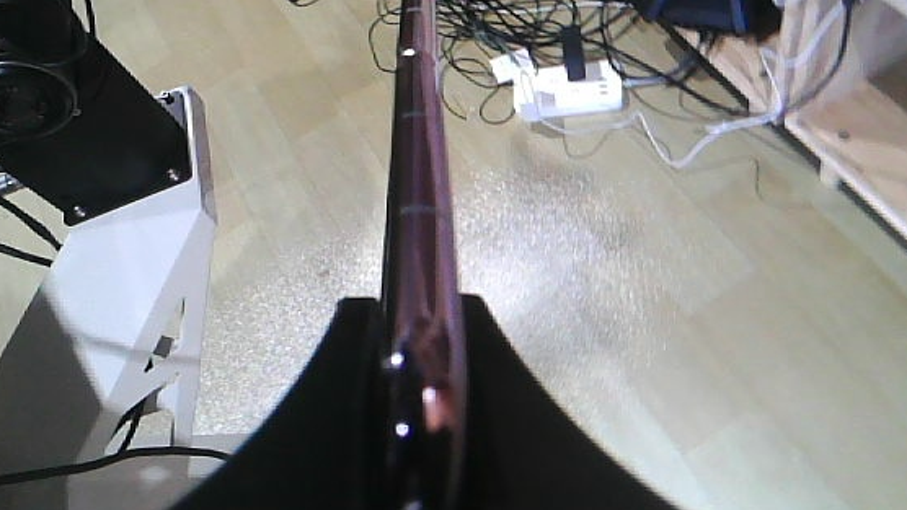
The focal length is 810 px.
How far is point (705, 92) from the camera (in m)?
1.335
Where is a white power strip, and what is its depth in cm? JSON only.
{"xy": [545, 92], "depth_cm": 138.0}
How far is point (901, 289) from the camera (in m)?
1.102
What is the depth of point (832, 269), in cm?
113.8
